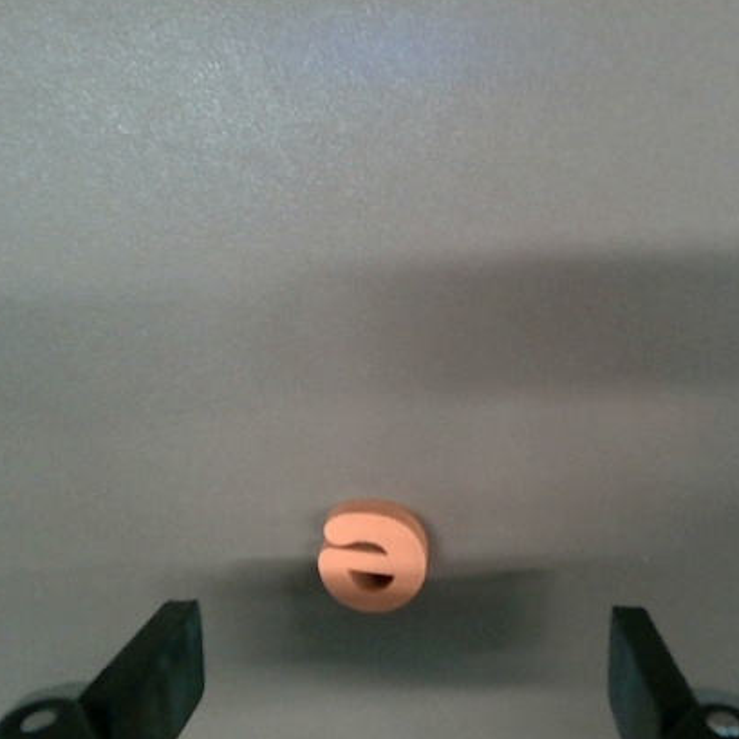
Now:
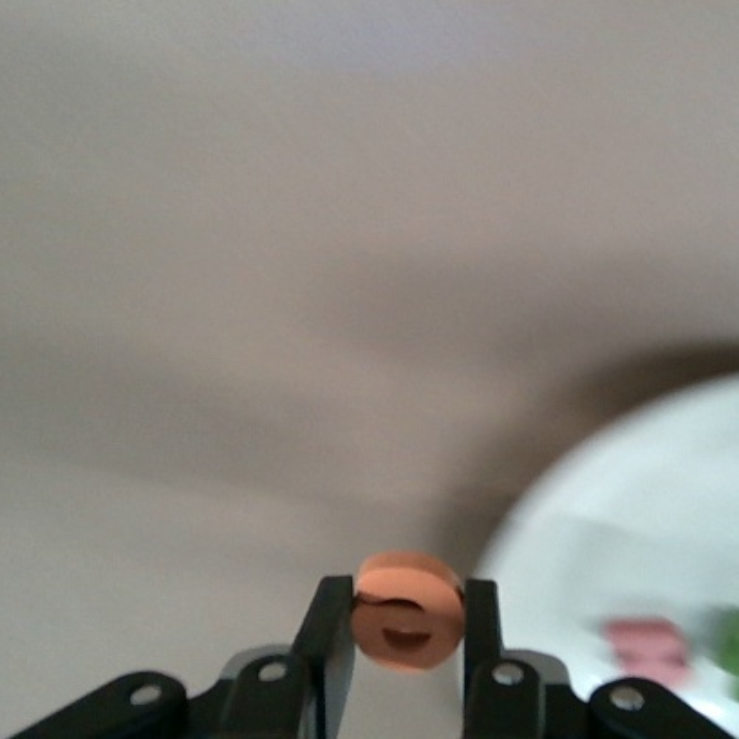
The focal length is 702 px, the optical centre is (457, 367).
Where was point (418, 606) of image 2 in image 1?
moved
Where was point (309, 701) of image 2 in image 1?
on the gripper
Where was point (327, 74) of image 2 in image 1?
out of view
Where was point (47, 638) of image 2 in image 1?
out of view
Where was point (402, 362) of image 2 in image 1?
out of view
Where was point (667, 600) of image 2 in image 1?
out of view
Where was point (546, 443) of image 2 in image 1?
out of view
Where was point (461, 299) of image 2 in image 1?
out of view
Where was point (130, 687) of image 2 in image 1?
on the gripper
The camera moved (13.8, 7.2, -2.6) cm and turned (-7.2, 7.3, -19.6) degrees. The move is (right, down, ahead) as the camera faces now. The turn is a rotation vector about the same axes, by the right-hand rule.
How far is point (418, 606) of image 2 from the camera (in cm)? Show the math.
Same point in image 1: it moved, so can't triangulate
Estimated depth ~ 15.2 cm
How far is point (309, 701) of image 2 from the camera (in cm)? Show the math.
Same point in image 1: it moves with the camera, so can't triangulate
Estimated depth ~ 11.7 cm
